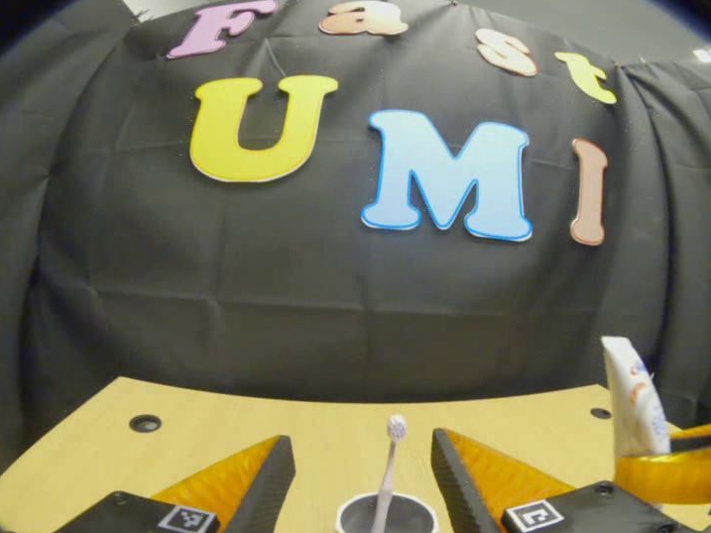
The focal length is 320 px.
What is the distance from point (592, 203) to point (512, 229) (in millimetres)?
284

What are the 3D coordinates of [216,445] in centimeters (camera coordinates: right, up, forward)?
(-20.6, -29.1, 36.2)

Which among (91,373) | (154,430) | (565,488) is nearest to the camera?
(565,488)

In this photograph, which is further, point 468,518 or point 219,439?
point 219,439

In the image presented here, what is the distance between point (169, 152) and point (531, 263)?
2.896 feet

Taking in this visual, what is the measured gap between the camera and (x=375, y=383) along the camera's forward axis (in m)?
0.656

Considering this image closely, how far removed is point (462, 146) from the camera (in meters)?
0.649

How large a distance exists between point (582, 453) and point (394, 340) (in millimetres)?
468

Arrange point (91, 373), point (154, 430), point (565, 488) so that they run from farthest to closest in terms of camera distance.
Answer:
point (91, 373) > point (154, 430) > point (565, 488)

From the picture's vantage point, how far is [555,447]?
37.0 cm

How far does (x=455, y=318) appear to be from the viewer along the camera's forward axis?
2.169 ft

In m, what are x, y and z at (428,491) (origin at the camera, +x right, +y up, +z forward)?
(0.095, -0.320, 0.297)

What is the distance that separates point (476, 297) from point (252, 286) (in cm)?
48.3

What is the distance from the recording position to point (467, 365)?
66.9 cm

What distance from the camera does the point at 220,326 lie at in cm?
62.8

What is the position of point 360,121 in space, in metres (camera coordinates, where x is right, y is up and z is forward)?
(0.011, 0.362, 0.628)

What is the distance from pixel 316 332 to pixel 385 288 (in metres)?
0.176

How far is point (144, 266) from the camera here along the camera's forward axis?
0.607 meters

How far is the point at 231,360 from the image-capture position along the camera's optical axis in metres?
0.632

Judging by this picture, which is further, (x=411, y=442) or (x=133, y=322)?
(x=133, y=322)

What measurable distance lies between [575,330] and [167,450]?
3.104 feet

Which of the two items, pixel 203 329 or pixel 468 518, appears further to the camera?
pixel 203 329

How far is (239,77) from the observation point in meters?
0.593
